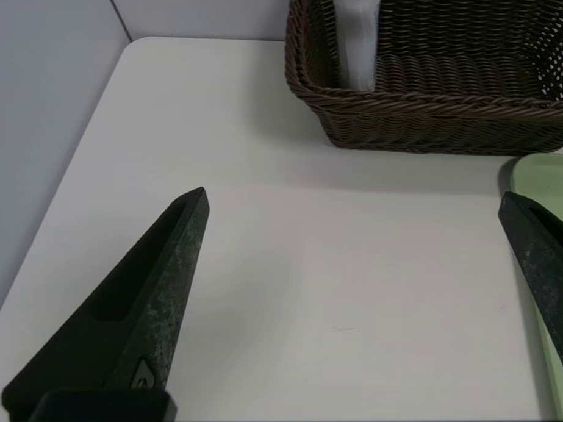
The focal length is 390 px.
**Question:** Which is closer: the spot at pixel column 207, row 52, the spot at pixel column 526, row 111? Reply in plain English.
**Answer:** The nearer to the camera, of the spot at pixel column 207, row 52 and the spot at pixel column 526, row 111, is the spot at pixel column 526, row 111.

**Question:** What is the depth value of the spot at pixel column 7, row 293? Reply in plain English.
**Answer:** The distance from the camera to the spot at pixel column 7, row 293 is 36 centimeters.

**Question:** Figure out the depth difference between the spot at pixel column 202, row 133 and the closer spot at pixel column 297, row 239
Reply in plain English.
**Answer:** With the spot at pixel column 297, row 239 set to zero depth, the spot at pixel column 202, row 133 sits at 8 centimeters.

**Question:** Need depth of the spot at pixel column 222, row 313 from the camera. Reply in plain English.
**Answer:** The z-distance from the camera to the spot at pixel column 222, row 313 is 32 centimeters.

